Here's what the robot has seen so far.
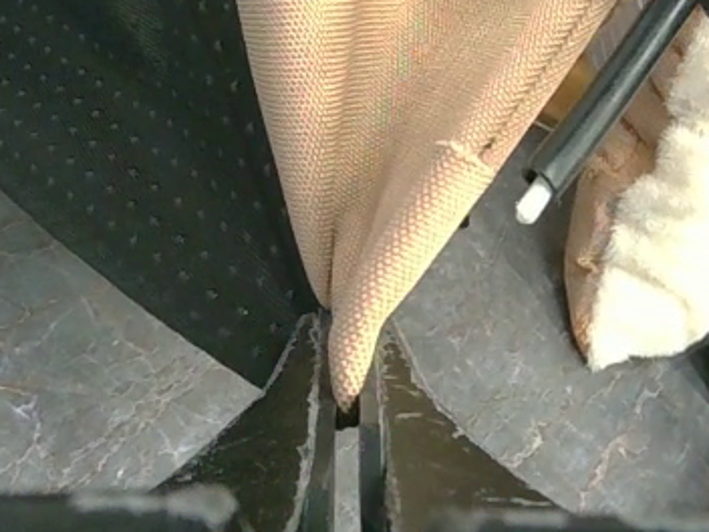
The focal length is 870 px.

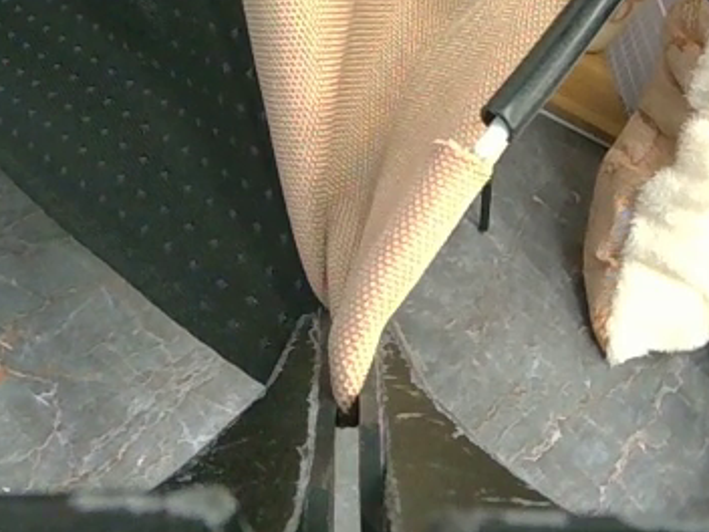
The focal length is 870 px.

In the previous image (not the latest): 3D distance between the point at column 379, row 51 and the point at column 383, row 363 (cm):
4.8
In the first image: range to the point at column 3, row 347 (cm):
34.1
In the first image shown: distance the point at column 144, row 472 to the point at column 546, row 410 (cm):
24.0
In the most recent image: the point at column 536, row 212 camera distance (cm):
59.2
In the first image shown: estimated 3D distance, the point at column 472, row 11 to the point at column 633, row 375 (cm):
46.4
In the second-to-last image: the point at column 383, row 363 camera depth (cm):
11.9
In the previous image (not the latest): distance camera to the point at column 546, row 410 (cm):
48.9
